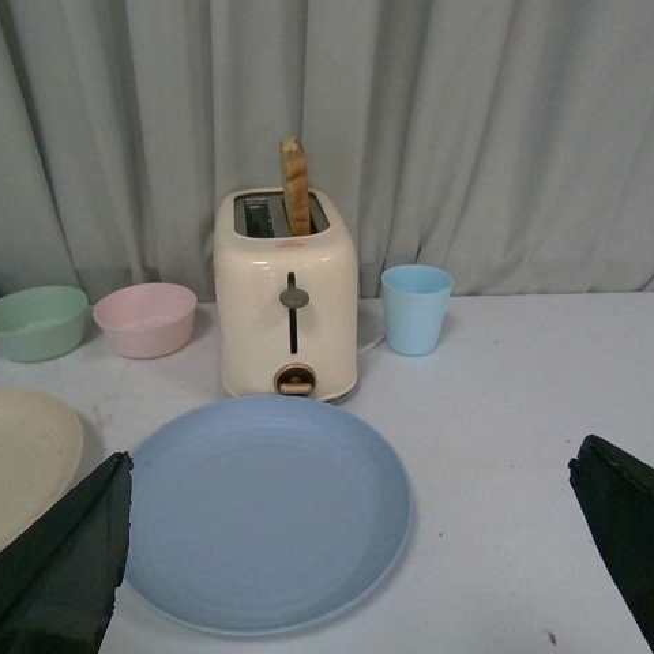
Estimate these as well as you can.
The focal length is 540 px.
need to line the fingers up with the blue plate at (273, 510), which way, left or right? Left.
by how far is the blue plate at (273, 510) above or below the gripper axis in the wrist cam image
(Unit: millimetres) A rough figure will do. 259mm down.
